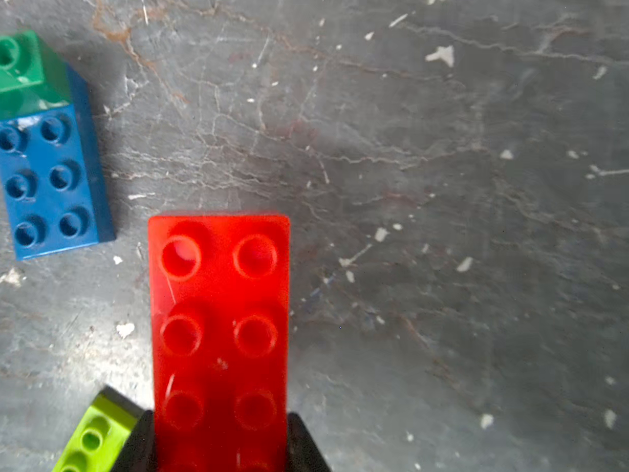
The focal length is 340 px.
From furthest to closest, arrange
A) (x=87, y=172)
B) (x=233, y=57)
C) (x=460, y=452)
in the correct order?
(x=460, y=452), (x=233, y=57), (x=87, y=172)

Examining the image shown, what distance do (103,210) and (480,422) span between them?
0.172 m

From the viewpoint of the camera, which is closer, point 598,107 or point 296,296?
point 296,296

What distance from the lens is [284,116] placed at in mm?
140

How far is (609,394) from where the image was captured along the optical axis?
175 millimetres

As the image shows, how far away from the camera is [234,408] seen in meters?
0.076

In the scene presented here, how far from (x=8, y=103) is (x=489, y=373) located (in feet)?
0.667

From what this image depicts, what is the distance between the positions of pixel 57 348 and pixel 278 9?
15.7 centimetres

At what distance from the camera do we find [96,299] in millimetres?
124

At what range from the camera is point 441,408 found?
15.9 cm

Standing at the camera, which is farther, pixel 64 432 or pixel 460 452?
pixel 460 452

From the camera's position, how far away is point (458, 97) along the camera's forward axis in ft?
0.512

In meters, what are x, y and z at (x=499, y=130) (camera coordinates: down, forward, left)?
(-0.039, 0.160, -0.071)

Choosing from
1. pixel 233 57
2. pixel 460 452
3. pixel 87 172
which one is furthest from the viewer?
pixel 460 452

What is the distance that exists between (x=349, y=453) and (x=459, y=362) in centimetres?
5.7

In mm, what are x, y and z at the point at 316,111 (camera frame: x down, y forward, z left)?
(-47, 143, 1)

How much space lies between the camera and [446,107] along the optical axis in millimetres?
155

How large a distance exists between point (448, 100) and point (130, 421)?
6.92 inches

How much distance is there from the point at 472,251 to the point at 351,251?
0.049m

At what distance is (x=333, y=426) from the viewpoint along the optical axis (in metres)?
0.149

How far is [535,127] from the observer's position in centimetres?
16.4

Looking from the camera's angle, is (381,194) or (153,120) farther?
(381,194)

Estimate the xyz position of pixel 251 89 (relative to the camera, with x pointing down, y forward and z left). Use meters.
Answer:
(-0.055, 0.136, 0.026)
